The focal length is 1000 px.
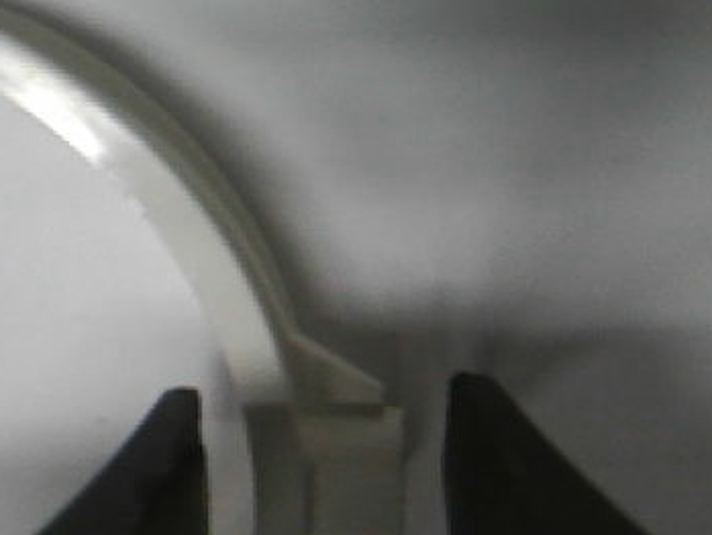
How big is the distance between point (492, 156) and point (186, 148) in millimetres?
36

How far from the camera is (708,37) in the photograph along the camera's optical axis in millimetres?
116

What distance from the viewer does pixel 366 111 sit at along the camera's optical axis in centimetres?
11.7

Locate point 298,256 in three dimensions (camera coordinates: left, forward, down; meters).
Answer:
(0.007, 0.121, -0.001)

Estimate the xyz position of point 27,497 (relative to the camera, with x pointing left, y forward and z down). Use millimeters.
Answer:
(41, 129, 29)

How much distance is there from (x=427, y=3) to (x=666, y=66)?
0.029m

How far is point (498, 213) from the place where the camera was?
0.120 metres

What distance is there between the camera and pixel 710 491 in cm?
12.8

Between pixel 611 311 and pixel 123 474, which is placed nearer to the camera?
pixel 123 474

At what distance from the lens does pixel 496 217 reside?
0.120 metres

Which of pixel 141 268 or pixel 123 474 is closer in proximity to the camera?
pixel 123 474

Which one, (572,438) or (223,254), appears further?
(572,438)

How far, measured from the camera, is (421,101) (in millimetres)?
117

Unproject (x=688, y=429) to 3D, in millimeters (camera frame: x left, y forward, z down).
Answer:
(-40, 126, 20)

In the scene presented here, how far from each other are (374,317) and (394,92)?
0.027 metres

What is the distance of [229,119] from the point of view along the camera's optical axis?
118 millimetres

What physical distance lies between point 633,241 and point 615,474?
0.029m

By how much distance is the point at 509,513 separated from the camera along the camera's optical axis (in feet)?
0.289

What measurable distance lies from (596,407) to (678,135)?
3.4 cm

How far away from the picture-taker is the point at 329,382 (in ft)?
0.372

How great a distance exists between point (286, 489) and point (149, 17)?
0.056 m
